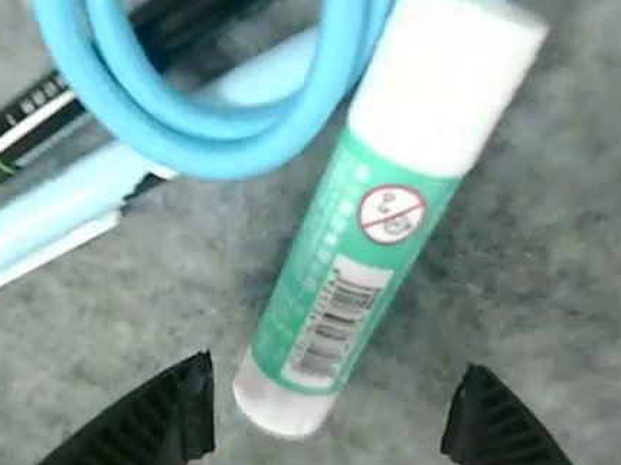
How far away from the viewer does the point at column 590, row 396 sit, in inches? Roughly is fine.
5 in

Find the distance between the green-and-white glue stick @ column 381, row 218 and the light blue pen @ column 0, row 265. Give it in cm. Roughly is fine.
7 cm

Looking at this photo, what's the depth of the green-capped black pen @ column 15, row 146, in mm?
107 mm

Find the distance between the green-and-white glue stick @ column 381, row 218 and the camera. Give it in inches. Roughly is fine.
4 in

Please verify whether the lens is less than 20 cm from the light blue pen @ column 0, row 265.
yes

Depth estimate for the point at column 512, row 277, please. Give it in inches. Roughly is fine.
5 in

